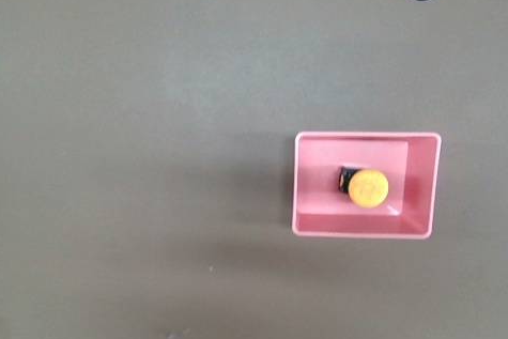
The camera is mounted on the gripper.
<question>To set a sponge in the opposite half of the image from the yellow button at (368, 187), should the robot put it in the right or left half?</question>
<answer>left</answer>
<question>Which side of the photo is the yellow button at (368, 187) not on, left or right?</question>
<answer>left</answer>
